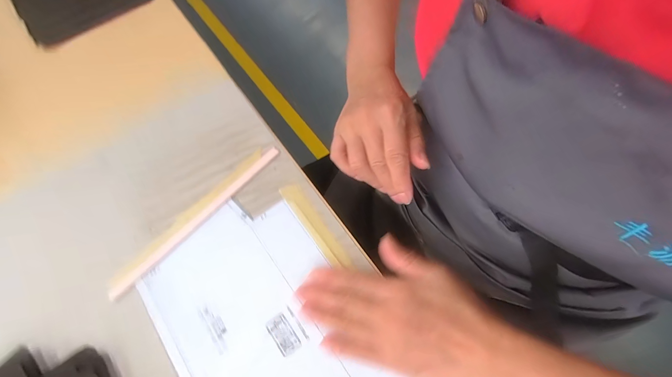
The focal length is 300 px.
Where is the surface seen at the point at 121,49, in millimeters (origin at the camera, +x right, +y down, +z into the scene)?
(-310, -201, 433)

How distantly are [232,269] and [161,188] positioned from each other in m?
0.123

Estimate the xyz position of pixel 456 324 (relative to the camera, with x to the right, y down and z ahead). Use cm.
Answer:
(9.6, 10.8, 23.8)

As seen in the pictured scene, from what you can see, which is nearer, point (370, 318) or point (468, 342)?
point (468, 342)

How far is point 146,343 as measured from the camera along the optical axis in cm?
27.8

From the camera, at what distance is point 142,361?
10.69 inches

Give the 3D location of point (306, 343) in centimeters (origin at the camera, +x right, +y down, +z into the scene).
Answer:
(-2.7, 14.2, 27.3)

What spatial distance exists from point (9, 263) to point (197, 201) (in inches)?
7.48

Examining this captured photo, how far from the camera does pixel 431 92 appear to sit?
10.57 inches

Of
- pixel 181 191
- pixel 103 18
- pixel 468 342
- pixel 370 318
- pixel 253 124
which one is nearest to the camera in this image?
pixel 468 342

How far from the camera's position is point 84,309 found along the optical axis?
289 millimetres

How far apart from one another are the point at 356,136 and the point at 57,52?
0.426 meters

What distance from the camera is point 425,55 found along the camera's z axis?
0.301 m

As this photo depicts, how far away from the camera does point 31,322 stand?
0.935ft

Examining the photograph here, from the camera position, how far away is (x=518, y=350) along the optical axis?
21.7cm

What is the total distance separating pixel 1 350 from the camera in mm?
273

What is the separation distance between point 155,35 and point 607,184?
55.2 cm

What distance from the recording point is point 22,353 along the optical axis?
0.273 m

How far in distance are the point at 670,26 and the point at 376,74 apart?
0.212 metres

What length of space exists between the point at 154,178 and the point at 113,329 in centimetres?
15.2

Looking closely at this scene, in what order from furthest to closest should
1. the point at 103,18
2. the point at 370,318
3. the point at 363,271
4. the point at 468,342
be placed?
the point at 103,18, the point at 363,271, the point at 370,318, the point at 468,342

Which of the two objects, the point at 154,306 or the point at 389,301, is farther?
the point at 154,306
